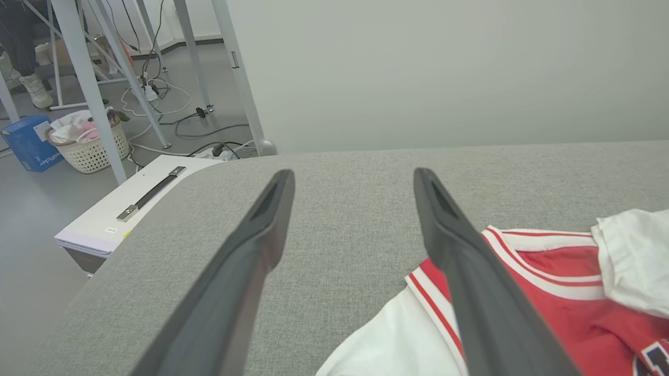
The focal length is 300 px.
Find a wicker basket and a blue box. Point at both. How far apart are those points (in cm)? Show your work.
Wicker basket: at (83, 154), depth ≈ 109.8 cm
Blue box: at (38, 155), depth ≈ 118.6 cm
Gap in the image plane ≈ 27.3 cm
Depth gap = 118.6 − 109.8 = 8.8 cm
Distance = √(gap in the image plane² + depth gap²) = √(27.3² + 8.8²) = 28.7 cm
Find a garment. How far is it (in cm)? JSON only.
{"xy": [636, 351], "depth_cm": 16.0}
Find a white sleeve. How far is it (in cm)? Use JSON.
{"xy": [392, 359], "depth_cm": 19.1}
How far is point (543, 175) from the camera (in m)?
0.338
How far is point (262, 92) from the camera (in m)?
0.650
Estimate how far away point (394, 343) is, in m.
0.199
